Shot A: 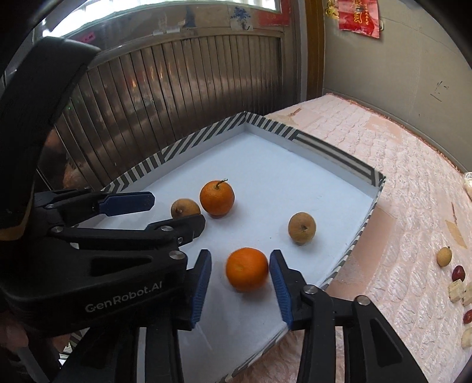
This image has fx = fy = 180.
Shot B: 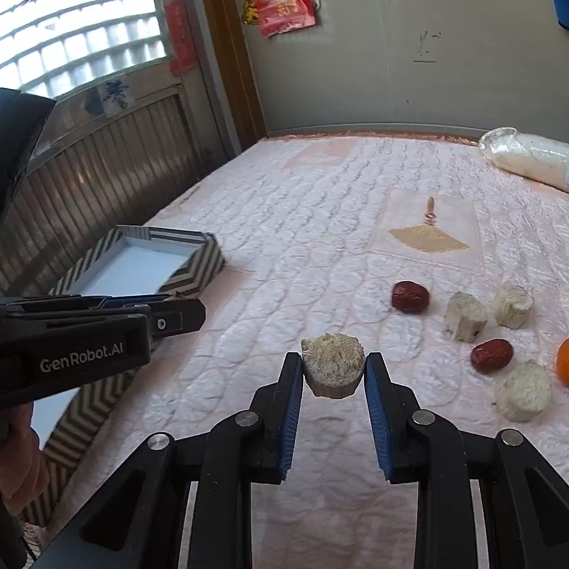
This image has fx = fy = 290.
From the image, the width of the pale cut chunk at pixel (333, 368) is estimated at 2.4 centimeters.
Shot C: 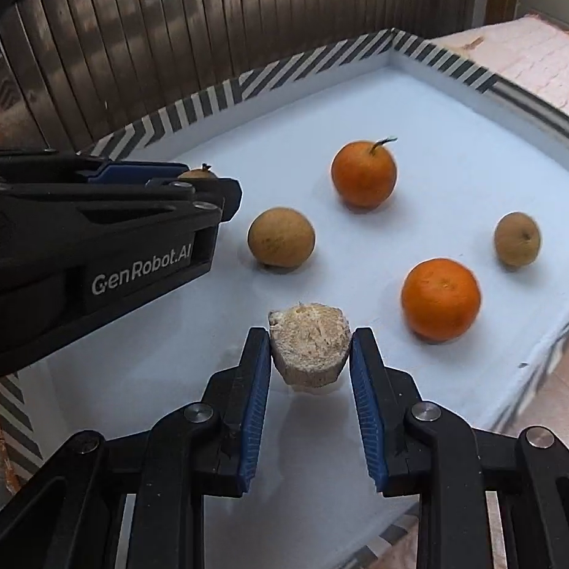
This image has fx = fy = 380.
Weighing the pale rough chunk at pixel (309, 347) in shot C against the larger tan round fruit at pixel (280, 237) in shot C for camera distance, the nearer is the pale rough chunk.
